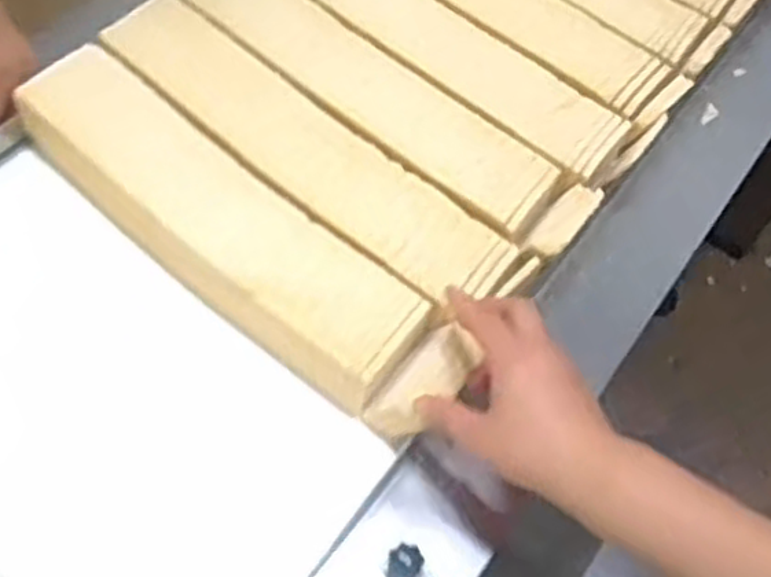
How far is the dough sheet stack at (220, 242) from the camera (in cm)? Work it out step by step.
Opposite edges: (34, 77), (447, 395)
Real size ≈ 37.5 cm
Size in pixels = √((447 - 34)² + (395 - 77)²) = 521 px
Focal length ≈ 910 px
Depth = focal length × real size / size in pixels = 910 × 37.5 / 521 = 65.5 cm
